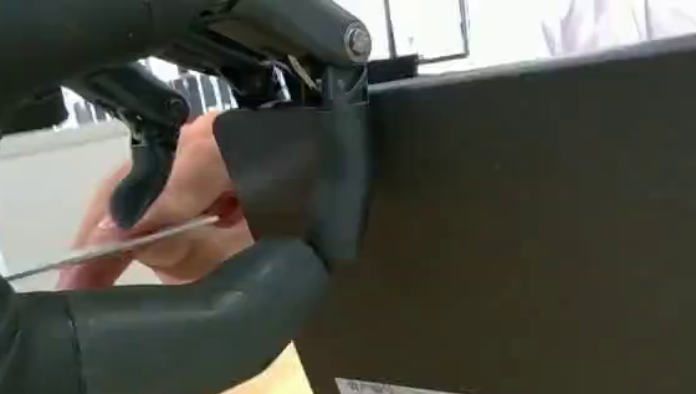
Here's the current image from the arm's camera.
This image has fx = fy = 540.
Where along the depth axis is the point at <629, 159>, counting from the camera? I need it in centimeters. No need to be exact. About 11cm.
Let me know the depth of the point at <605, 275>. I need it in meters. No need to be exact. About 0.12m.
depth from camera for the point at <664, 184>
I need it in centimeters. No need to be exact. About 10cm.
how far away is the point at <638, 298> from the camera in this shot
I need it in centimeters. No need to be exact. About 12cm.
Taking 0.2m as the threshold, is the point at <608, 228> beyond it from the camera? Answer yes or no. No.
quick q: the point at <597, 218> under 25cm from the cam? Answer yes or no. Yes.
